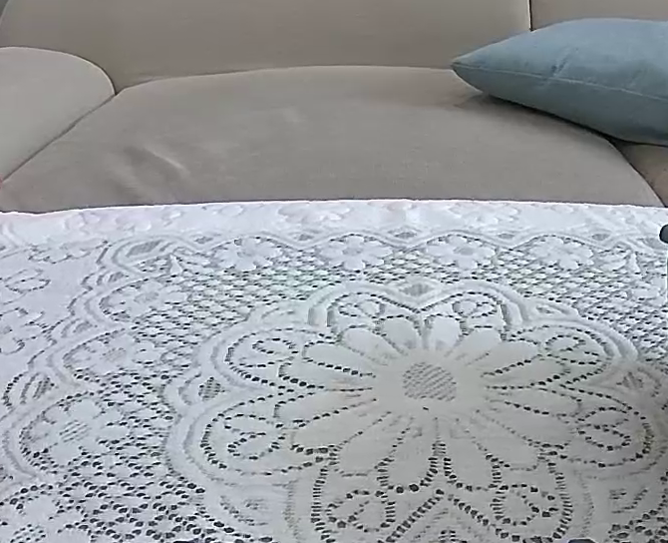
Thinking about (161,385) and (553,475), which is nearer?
(553,475)

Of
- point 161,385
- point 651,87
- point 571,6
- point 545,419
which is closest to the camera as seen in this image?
point 545,419

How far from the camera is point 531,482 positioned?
301 mm

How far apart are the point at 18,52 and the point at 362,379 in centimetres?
106.9

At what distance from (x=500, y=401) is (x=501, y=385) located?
1.4cm

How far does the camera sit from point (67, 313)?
456mm

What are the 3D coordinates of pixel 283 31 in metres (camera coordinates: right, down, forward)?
(-0.091, -0.422, 1.259)

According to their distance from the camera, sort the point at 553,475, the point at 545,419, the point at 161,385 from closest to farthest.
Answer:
the point at 553,475
the point at 545,419
the point at 161,385

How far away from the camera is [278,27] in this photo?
126.0cm

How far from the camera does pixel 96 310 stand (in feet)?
1.502

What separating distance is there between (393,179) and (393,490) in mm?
425

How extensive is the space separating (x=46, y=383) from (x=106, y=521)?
0.389ft

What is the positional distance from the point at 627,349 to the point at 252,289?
23.4 cm

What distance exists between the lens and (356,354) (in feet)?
1.312

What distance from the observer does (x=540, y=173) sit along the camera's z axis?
70.7cm

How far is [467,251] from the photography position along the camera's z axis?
52.4cm

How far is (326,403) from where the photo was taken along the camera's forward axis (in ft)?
1.184

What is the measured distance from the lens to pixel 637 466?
30.8 cm

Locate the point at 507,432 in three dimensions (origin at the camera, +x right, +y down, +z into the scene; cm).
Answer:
(8.1, 7.4, 33.6)

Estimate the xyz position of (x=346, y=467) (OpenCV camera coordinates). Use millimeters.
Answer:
(5, 85, 317)

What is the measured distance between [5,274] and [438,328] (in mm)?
322

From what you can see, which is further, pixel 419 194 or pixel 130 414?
pixel 419 194

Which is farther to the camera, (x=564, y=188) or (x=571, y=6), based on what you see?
(x=571, y=6)
